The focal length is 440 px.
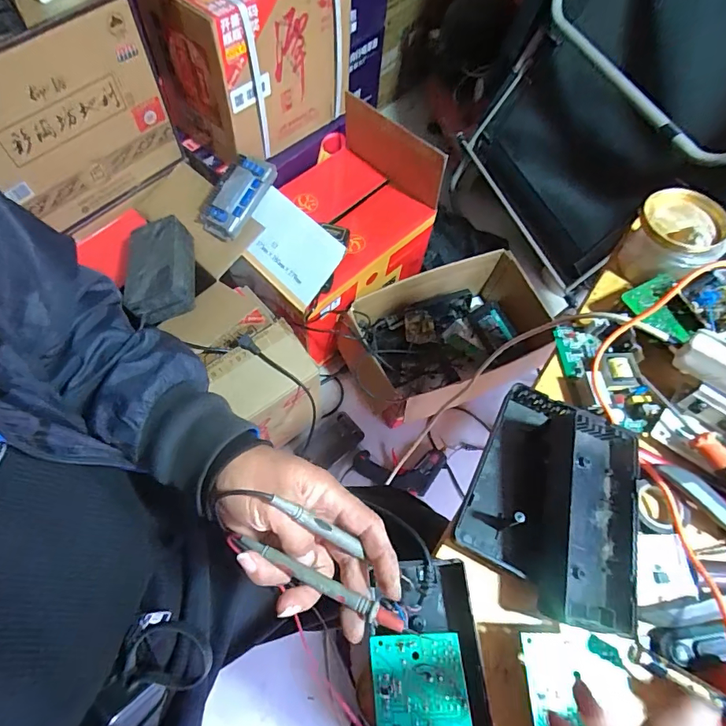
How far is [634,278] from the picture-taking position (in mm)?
550

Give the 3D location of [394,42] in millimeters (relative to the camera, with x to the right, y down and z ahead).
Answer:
(86, -957, 1329)

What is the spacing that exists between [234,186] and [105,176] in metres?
0.26

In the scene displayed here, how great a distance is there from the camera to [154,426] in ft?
1.05

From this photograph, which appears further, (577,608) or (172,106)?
(172,106)

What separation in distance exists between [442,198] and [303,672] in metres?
1.20

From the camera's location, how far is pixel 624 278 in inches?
21.87

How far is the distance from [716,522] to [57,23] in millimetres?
1018

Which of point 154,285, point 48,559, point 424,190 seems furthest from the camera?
point 424,190

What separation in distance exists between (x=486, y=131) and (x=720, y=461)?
886 mm

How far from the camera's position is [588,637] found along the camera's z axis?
35.1cm

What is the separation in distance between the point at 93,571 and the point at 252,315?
0.52 m

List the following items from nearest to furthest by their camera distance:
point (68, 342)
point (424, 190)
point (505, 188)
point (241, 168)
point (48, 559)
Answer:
point (48, 559) < point (68, 342) < point (241, 168) < point (424, 190) < point (505, 188)

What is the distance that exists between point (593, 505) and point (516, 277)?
27.87 inches

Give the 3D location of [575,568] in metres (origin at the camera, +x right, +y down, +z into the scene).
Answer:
(0.175, 0.173, 0.386)

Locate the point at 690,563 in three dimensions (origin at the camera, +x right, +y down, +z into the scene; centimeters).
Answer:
(27.6, 17.1, 40.0)

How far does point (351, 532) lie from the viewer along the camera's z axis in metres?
0.31

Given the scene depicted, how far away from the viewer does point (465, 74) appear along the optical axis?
118.3 cm

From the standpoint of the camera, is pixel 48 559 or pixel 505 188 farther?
pixel 505 188

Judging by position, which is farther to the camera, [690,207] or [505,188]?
[505,188]

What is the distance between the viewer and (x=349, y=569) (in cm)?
31.8

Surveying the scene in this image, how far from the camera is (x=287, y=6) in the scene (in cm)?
70.4

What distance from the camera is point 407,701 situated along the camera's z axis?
32.3 centimetres
